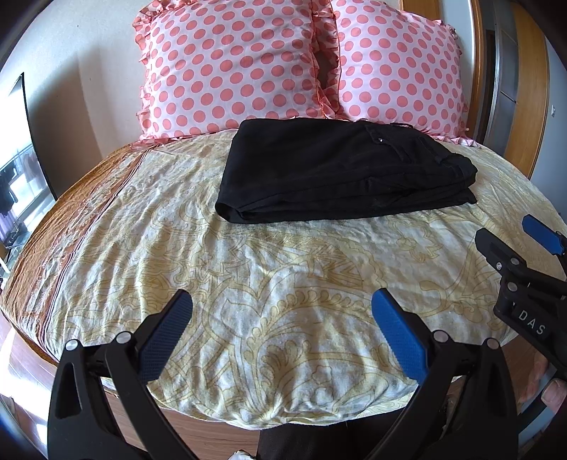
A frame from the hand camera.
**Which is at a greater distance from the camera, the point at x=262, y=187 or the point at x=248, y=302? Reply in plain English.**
Given the point at x=262, y=187 and the point at x=248, y=302, the farther one from the lens is the point at x=262, y=187.

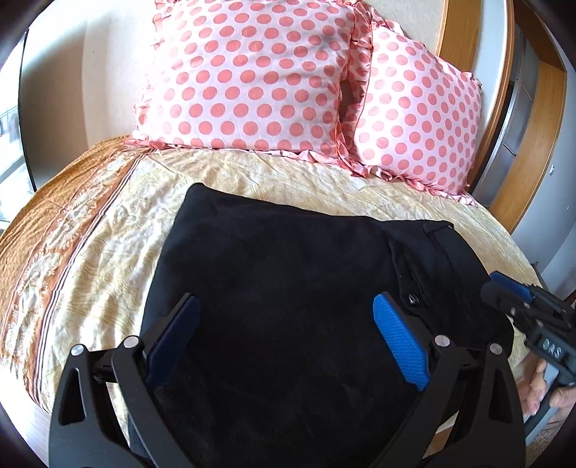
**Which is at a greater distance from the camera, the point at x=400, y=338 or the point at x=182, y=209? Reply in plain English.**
Given the point at x=400, y=338 and the point at x=182, y=209, the farther one from the lens is the point at x=182, y=209.

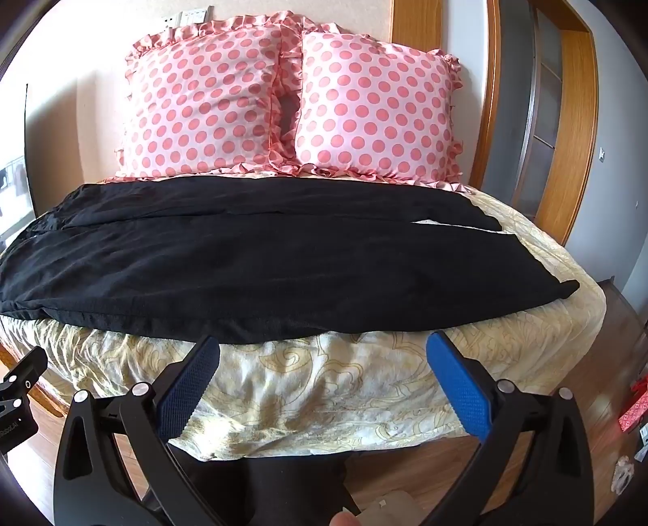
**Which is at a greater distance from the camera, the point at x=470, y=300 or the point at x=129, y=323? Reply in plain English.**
Given the point at x=470, y=300 and the point at x=129, y=323, the farther one from the lens is the point at x=470, y=300.

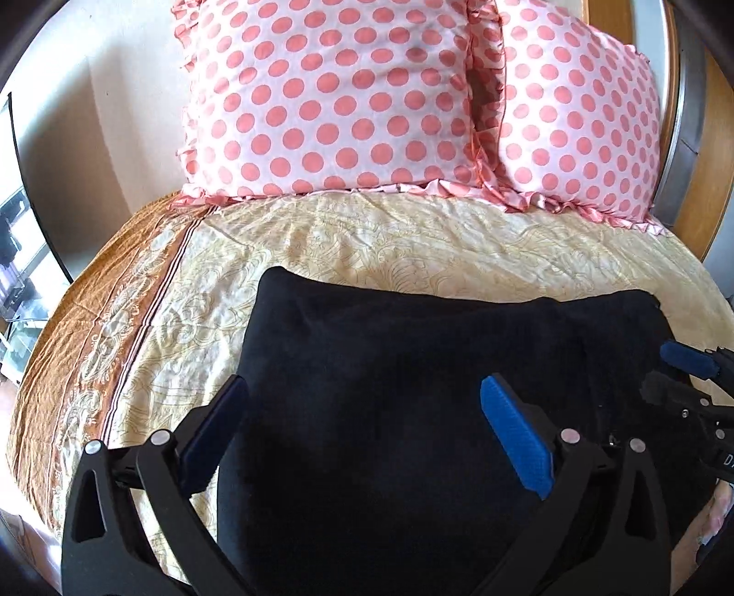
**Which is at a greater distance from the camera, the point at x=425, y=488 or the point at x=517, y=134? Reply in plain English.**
Given the point at x=425, y=488 and the point at x=517, y=134, the farther one from the lens is the point at x=517, y=134.

